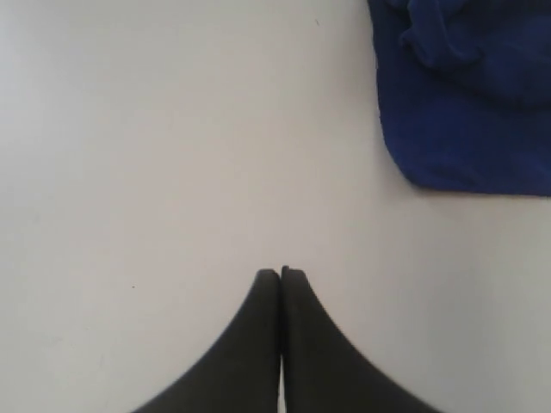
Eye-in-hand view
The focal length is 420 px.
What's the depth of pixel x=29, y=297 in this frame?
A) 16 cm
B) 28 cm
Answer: B)
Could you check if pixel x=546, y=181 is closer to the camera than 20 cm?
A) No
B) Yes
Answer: A)
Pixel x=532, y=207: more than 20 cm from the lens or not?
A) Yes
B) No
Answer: A)
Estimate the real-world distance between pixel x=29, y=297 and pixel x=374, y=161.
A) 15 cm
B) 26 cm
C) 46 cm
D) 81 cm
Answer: B)
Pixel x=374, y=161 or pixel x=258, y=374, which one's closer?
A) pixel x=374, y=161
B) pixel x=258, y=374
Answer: B)
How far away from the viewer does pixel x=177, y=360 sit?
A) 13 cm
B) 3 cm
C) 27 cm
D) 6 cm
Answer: C)
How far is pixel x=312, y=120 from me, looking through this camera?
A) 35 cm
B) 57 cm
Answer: A)
